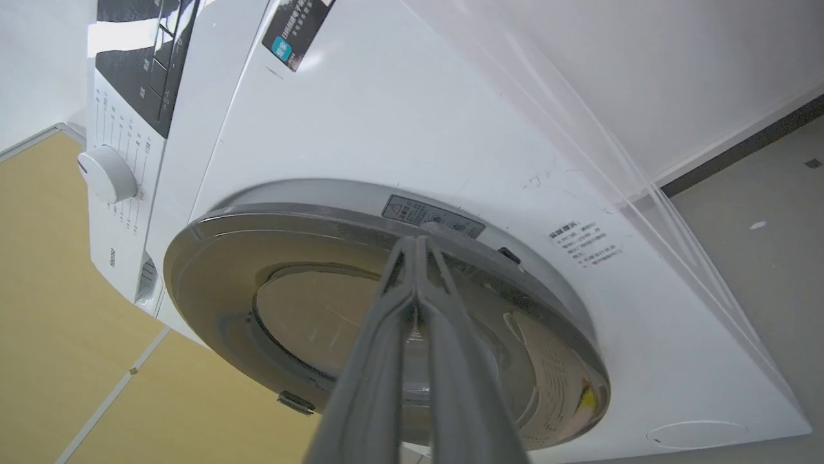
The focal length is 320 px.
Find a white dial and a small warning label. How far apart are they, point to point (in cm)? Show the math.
White dial: pixel (105, 173), depth ≈ 30.3 cm
Small warning label: pixel (433, 216), depth ≈ 23.4 cm
Gap in the image plane ≈ 32.1 cm
Depth gap = 30.3 − 23.4 = 6.9 cm
Total distance = √(gap in the image plane² + depth gap²) = √(32.1² + 6.9²) = 32.8 cm
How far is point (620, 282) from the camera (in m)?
0.25
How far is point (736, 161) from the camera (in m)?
0.63
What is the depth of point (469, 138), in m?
0.20
